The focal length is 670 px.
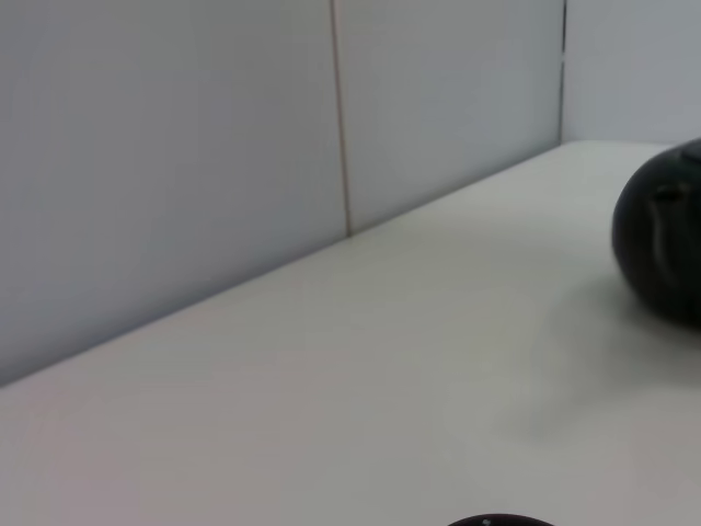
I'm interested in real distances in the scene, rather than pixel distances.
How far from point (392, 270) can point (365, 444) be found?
0.207 metres

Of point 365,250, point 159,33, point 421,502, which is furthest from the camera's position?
point 365,250

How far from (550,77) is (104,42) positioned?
55.6cm

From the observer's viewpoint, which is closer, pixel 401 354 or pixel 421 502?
pixel 421 502

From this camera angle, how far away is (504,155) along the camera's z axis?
0.736 m

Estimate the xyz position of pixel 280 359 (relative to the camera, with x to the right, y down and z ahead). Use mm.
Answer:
(-35, 53, 371)

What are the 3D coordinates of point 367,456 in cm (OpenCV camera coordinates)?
(1.0, 8.1, 28.3)

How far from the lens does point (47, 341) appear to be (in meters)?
0.392

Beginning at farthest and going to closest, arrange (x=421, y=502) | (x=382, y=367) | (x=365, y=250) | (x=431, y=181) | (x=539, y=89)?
(x=539, y=89) → (x=431, y=181) → (x=365, y=250) → (x=382, y=367) → (x=421, y=502)

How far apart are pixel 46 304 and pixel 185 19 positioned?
0.624 feet

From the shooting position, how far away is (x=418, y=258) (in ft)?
1.636

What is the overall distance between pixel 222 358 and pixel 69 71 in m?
0.179

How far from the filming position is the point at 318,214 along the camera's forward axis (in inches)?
21.01

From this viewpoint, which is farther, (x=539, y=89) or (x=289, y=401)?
(x=539, y=89)

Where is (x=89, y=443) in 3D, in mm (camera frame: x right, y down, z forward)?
(-118, 83, 313)

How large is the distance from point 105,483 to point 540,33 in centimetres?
65.7

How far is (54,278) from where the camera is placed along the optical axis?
38.5 centimetres

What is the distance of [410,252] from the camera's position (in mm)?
513

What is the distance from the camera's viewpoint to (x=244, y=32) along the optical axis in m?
0.447

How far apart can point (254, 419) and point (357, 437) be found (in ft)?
0.174

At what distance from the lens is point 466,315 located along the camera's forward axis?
401 millimetres

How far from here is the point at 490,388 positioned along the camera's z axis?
0.323 metres
